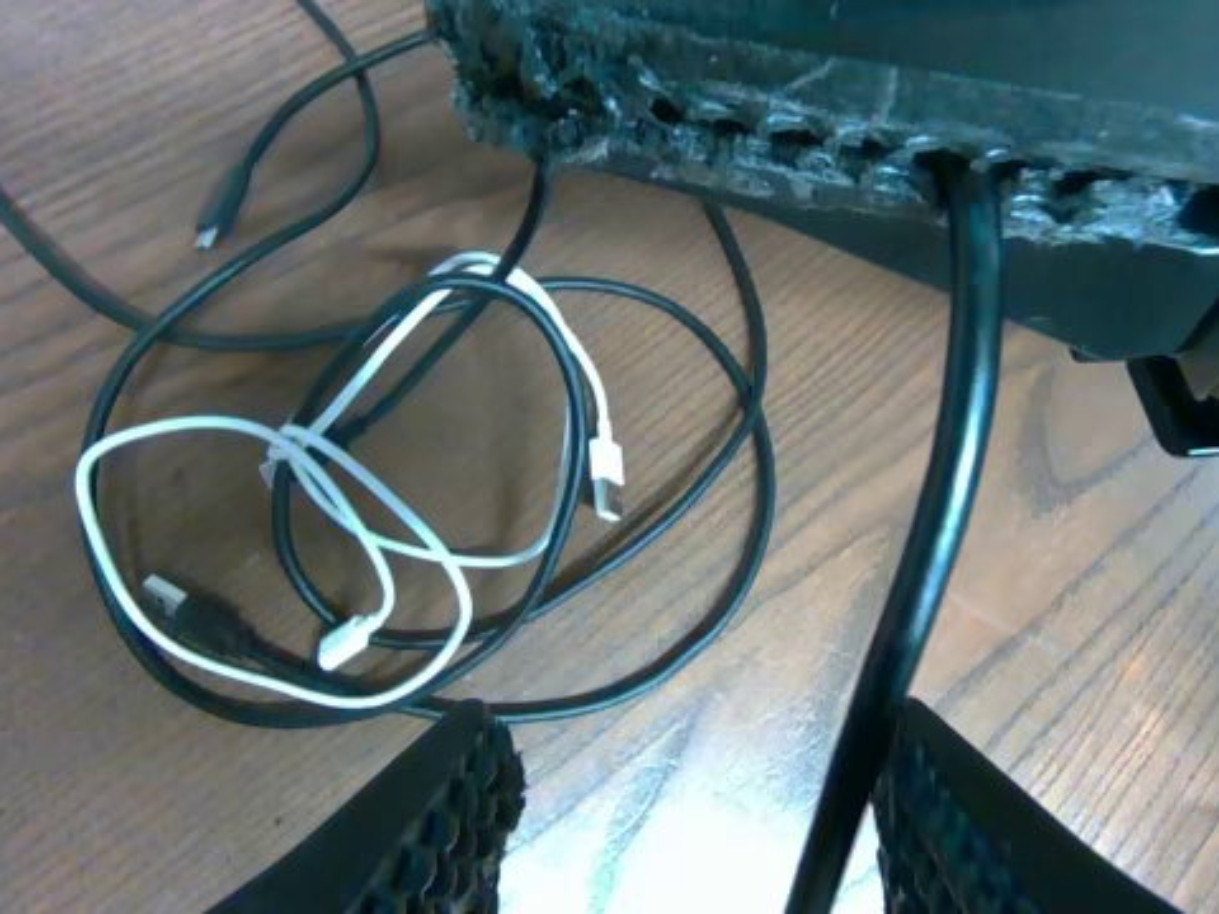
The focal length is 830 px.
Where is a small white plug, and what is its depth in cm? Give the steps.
Location: (344, 643)
Endpoints: (319, 659), (378, 620)
Span in pixels = sqrt((378 - 319)^2 + (659 - 620)^2) = 71 px
Actual span: about 2.0 cm
Depth = focal length * actual span / span in pixels = 830 * 2.0 / 71 = 23.4 cm
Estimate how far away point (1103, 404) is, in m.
0.332
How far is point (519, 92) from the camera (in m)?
0.081
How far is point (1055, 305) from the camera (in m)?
0.085
